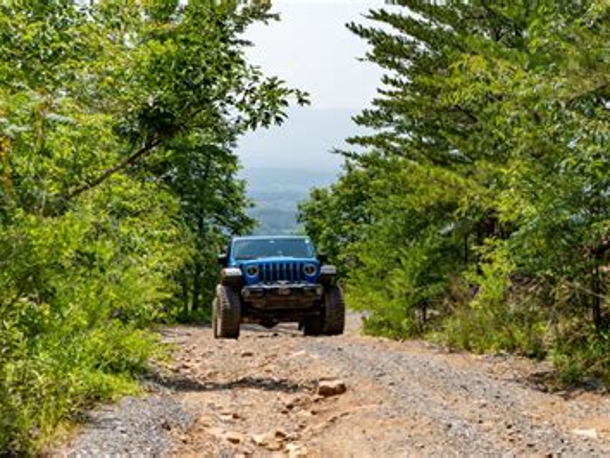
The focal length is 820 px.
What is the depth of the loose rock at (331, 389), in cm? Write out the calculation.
Endpoints: (316, 388), (346, 387)
Actual span ~ 35.3 cm
Span in the image = sqrt((346 - 316)**2 + (388 - 387)**2) = 30 px
Distance = focal length * actual span / span in the image = 820 * 35.3 / 30 = 964.9 cm
